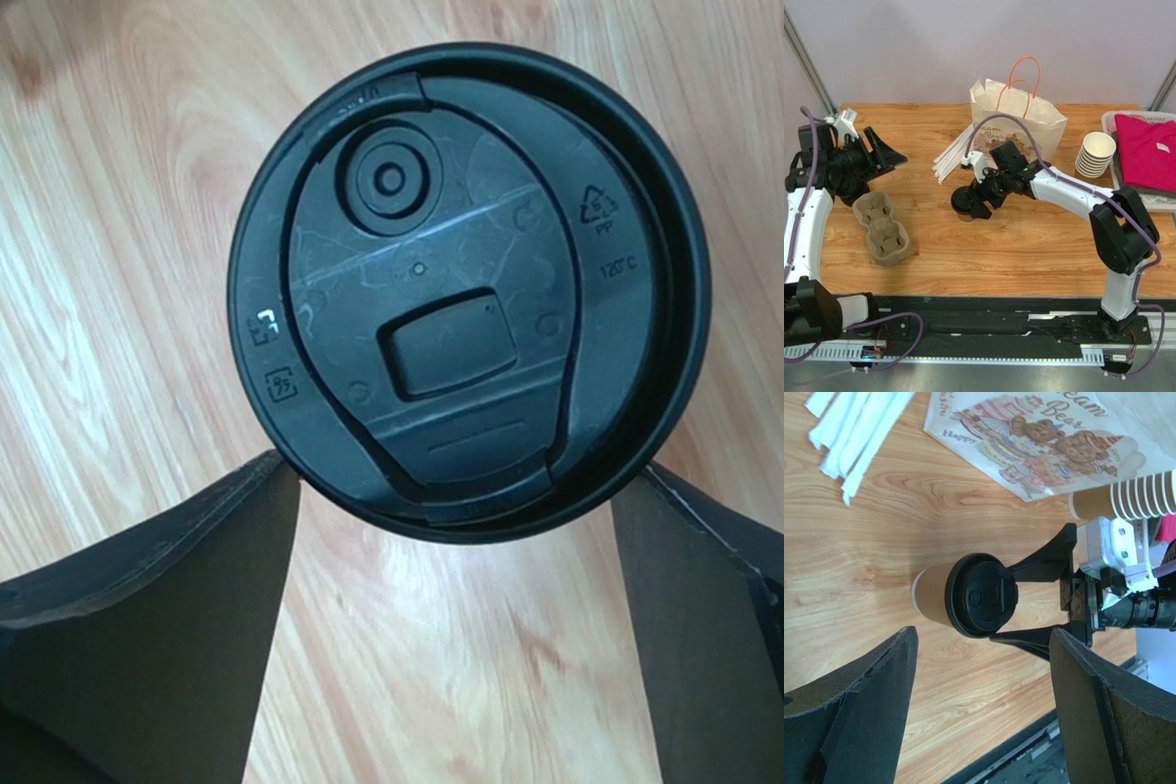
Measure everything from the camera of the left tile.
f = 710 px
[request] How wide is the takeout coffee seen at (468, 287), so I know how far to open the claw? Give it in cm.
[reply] 8.1 centimetres
